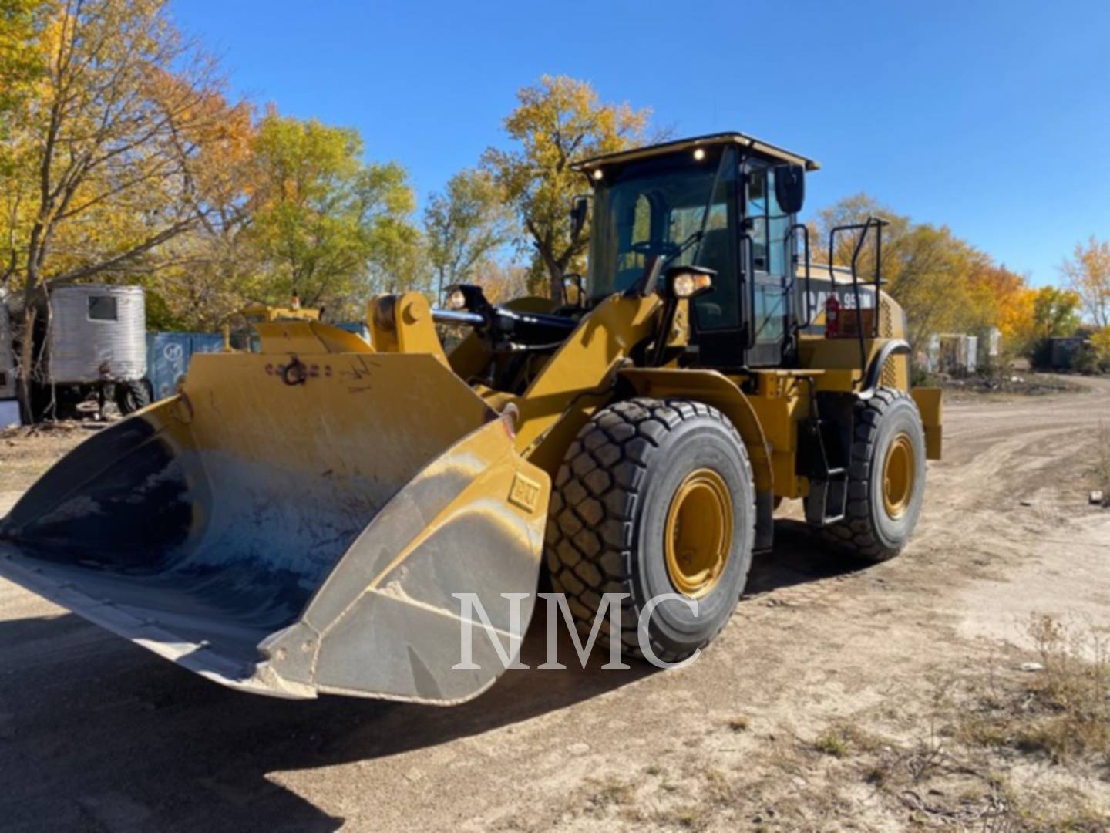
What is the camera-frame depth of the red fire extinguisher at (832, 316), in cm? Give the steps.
Edge pixels: (833, 293), (831, 338)
Actual size across the line of sight ≈ 34.4 cm
Size in the image = √((833 − 831)² + (338 − 293)²) = 45 px
Focal length ≈ 850 px
Depth = focal length × actual size ÷ size in the image = 850 × 34.4 ÷ 45 = 649.8 cm
